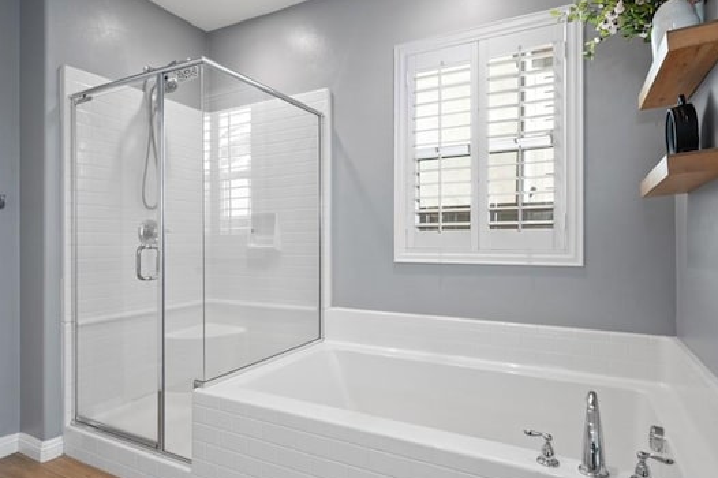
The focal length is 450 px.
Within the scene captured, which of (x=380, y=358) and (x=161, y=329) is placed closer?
(x=161, y=329)

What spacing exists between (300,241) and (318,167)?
0.49 m

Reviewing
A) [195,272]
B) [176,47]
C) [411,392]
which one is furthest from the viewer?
[176,47]

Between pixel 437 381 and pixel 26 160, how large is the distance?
8.29ft

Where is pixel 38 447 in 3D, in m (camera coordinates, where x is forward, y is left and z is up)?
(2.32, 1.68, -1.09)

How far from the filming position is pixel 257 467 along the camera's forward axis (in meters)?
1.77

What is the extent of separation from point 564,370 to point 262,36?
2.80 meters

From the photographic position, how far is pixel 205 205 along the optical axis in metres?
2.05

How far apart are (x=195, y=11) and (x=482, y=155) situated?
221 cm

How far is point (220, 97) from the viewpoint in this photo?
83.2 inches

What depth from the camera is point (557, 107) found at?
224cm

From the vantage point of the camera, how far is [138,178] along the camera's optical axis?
2.25 metres

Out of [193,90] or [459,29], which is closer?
[193,90]

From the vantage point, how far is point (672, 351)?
6.36ft

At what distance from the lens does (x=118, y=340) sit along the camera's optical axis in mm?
2348

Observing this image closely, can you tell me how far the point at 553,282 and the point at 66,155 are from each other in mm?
2669

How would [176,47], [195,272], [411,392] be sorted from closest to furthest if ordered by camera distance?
[195,272]
[411,392]
[176,47]

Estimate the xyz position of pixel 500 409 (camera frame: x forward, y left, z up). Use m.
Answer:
(2.23, -0.69, -0.84)

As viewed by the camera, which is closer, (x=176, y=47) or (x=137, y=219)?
(x=137, y=219)

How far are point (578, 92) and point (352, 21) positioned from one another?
140 cm

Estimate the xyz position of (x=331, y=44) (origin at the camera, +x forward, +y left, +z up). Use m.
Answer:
(2.86, 0.18, 1.23)

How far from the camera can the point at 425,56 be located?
2.56m

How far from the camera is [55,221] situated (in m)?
2.39
